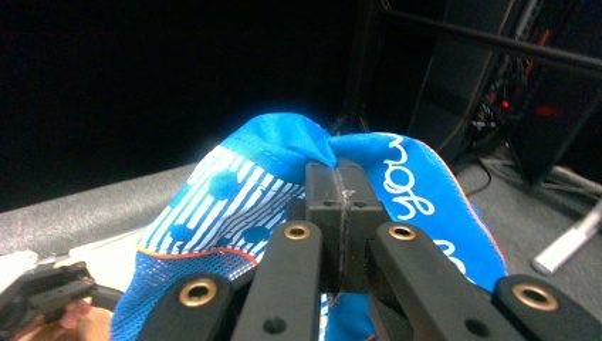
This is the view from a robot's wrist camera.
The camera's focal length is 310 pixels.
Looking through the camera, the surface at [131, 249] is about 0.45 m away.
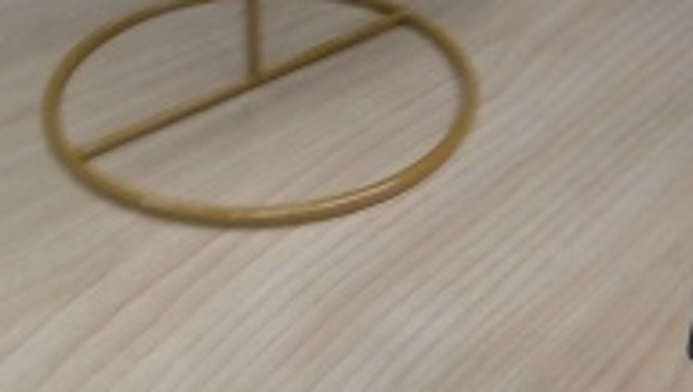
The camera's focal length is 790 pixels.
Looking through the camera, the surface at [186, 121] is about 0.28 m away.
